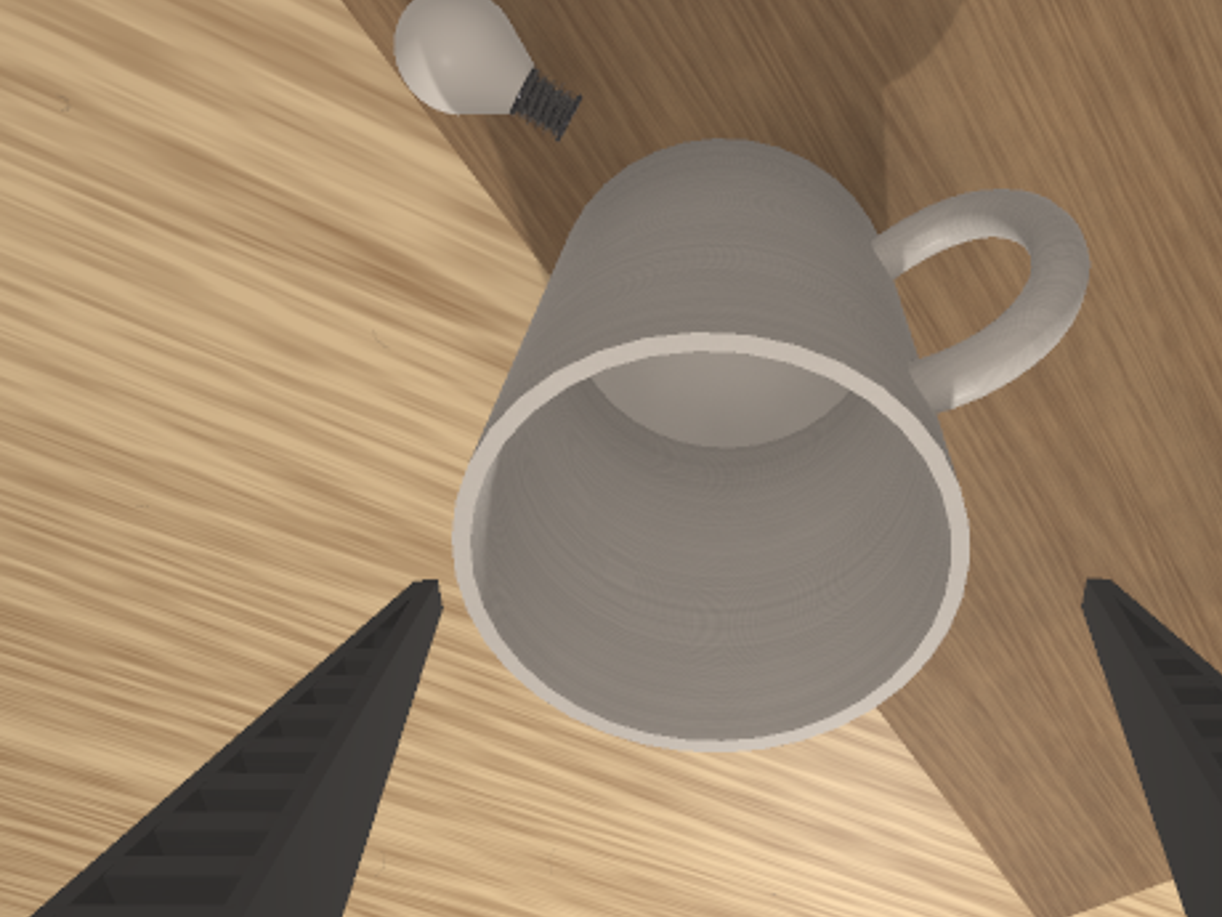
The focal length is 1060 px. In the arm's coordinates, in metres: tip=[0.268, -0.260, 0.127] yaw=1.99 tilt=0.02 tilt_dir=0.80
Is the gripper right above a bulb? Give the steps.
Bulb: at (474, 62)
Where the gripper would land: (755, 269)
Offset right in the picture ≈ -0.057 m
Offset up in the picture ≈ 0.054 m
Picture right, in the arm's axes = (cos(yaw), sin(yaw)) = (cos(1.99), sin(1.99)) = (-0.407, 0.913)
Picture up, in the arm's axes = (-sin(yaw), cos(yaw)) = (-0.913, -0.407)
Move = offset right · picture right + offset up · picture up = -0.057 · (-0.407, 0.913) + 0.054 · (-0.913, -0.407) = (-0.026, -0.074) m
Goal = tip + move = (0.268, -0.260) + (-0.026, -0.074) = (0.242, -0.334) m
Distance to move = √((-0.026)² + (-0.074)²) = 0.078 m
Lined up (within 0.02 m)? 0.078 ≥ 0.02, so no
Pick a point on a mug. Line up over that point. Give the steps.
Mug: at (739, 477)
Where the gripper would land: (755, 269)
Offset right in the picture ≈ -0.005 m
Offset up in the picture ≈ -0.050 m
Picture right, in the arm's axes = (cos(yaw), sin(yaw)) = (cos(1.99), sin(1.99)) = (-0.407, 0.913)
Picture up, in the arm's axes = (-sin(yaw), cos(yaw)) = (-0.913, -0.407)
Move = offset right · picture right + offset up · picture up = -0.005 · (-0.407, 0.913) + (-0.050) · (-0.913, -0.407) = (0.048, 0.016) m
Goal = tip + move = (0.268, -0.260) + (0.048, 0.016) = (0.316, -0.244) m
Distance to move = √(0.048² + 0.016²) = 0.051 m
Lined up already (within 0.02 m)? 0.051 ≥ 0.02, so no
